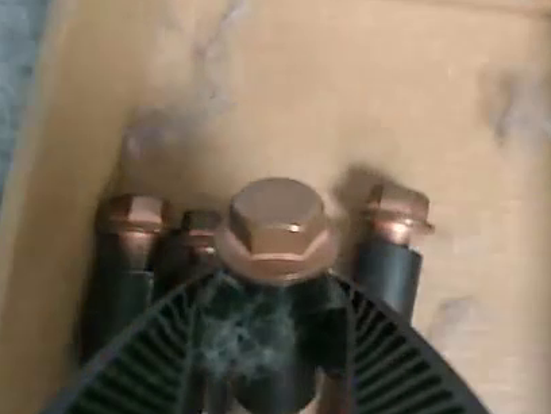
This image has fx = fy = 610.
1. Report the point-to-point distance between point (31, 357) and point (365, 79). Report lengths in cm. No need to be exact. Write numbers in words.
twelve centimetres
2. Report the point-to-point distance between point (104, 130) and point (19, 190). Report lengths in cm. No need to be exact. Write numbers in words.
four centimetres
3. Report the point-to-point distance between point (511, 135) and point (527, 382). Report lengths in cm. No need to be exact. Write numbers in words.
seven centimetres
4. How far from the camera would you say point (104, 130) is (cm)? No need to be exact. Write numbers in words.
sixteen centimetres
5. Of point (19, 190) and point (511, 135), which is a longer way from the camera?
point (511, 135)
